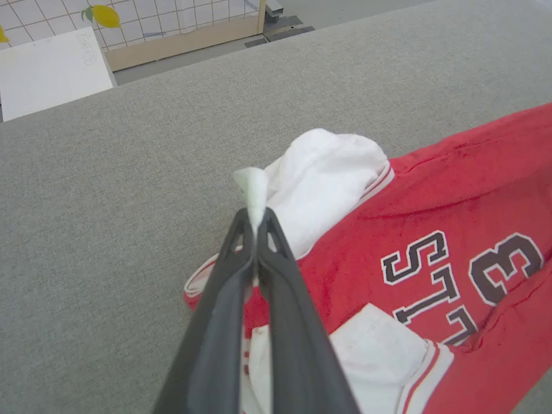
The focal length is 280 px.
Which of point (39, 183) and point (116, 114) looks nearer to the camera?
point (39, 183)

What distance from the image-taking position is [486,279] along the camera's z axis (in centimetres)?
25.2

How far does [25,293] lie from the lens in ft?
0.615

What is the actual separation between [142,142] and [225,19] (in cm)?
69.5

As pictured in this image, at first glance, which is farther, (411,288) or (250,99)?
(250,99)

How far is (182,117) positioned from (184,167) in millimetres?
62

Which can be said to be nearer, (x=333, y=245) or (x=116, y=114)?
(x=333, y=245)

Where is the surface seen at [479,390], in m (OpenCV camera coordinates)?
(0.146, 0.132, 0.214)

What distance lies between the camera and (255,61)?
32.7cm

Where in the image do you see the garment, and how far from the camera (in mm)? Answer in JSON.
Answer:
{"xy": [480, 230], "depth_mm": 266}

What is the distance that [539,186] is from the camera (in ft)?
0.973

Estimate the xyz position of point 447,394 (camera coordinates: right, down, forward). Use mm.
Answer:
(119, 131, 207)

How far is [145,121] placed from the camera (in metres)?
0.264

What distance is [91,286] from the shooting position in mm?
196

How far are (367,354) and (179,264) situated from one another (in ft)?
0.486

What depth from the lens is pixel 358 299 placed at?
8.77 inches

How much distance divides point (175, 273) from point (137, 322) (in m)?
0.042

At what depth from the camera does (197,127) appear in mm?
267
